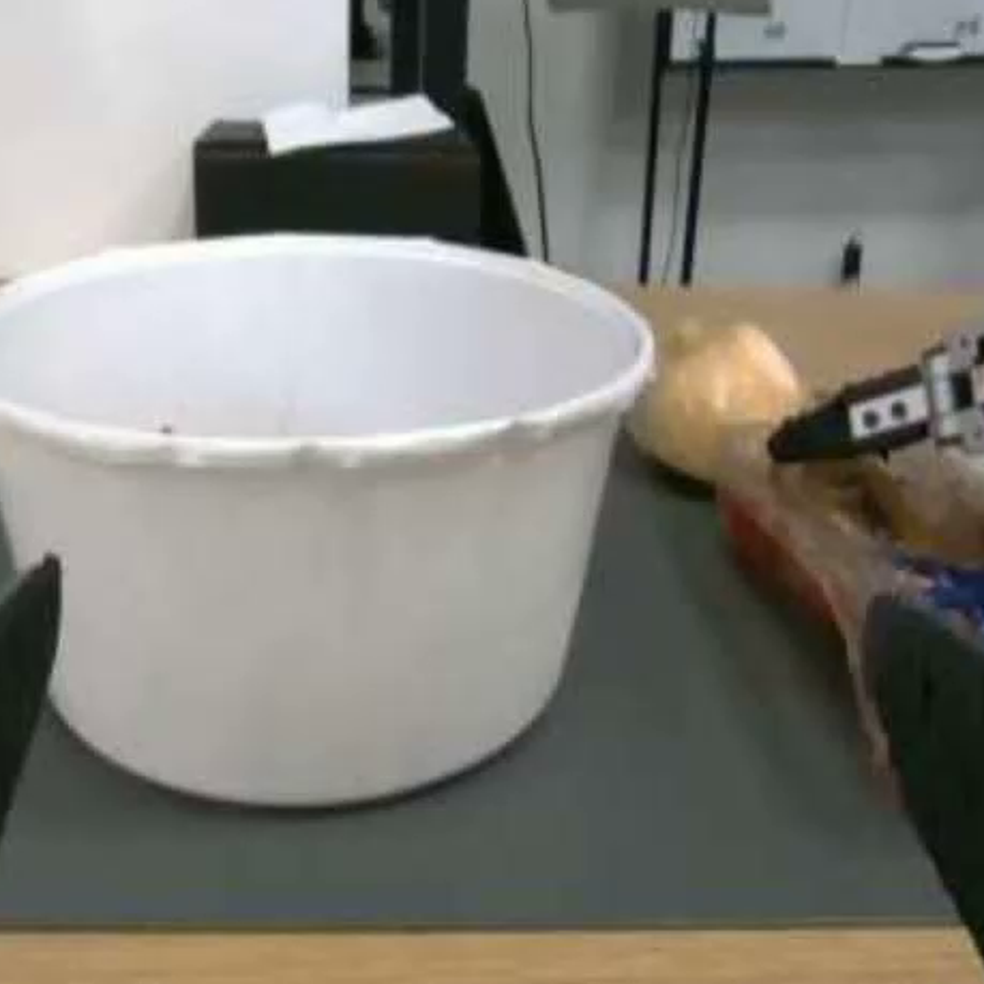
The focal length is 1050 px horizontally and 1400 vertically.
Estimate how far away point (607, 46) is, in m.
2.808
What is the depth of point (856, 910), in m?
0.292
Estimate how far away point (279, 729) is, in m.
0.307
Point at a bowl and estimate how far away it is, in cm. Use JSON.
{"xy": [303, 494], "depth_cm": 26.9}
